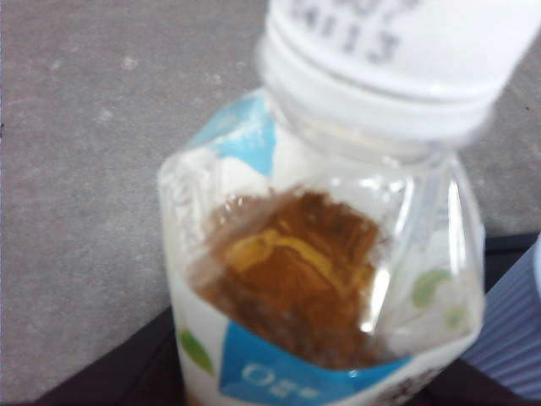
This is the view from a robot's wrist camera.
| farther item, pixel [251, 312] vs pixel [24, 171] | pixel [24, 171] |
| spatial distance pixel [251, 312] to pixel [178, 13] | 37.3 centimetres |
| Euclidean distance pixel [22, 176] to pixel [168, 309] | 23.8 centimetres |
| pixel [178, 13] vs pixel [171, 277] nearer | pixel [171, 277] |
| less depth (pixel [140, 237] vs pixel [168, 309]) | pixel [168, 309] |
